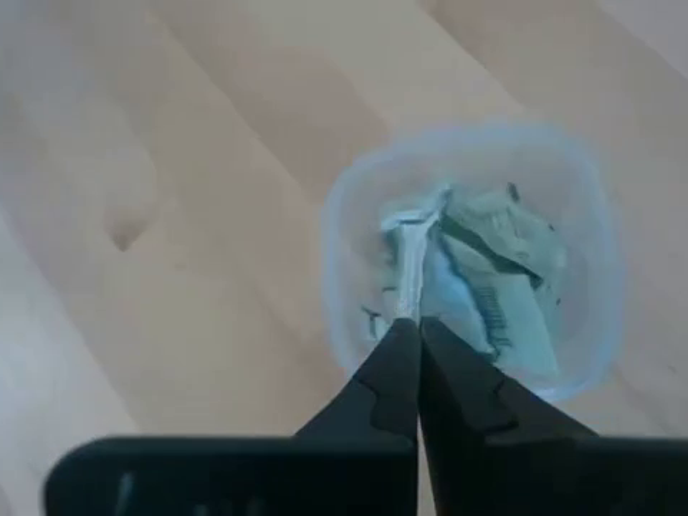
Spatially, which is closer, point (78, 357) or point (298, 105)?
point (298, 105)

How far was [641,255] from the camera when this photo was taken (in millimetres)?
163

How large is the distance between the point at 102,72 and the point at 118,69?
0.033 feet

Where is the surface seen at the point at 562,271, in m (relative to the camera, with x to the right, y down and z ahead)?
(0.081, 0.005, 0.167)

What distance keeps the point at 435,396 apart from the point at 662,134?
0.486ft

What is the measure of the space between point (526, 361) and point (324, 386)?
0.289 ft

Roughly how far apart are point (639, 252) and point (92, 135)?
26.1cm

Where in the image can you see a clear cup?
[585, 265]

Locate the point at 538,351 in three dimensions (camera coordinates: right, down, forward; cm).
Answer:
(6.4, 3.1, 14.9)

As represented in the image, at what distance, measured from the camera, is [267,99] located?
0.708 feet

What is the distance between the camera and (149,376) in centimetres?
23.0

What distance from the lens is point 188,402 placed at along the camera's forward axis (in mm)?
222

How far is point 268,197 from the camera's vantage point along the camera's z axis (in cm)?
21.3

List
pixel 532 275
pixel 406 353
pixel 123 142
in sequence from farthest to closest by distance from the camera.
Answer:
pixel 123 142
pixel 532 275
pixel 406 353

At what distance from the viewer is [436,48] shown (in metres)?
0.19

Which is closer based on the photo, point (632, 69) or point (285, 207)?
point (632, 69)

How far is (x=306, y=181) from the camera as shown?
20.8 cm

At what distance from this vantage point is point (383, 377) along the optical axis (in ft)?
0.23
